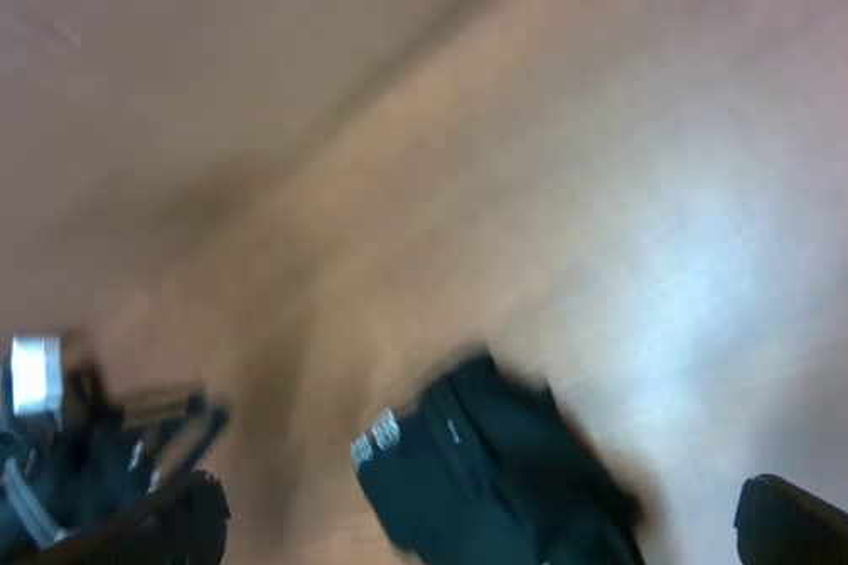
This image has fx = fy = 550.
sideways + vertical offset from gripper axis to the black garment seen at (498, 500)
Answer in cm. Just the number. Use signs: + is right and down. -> +1.1, +21.8
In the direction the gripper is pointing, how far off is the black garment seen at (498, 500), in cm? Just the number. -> 22.2
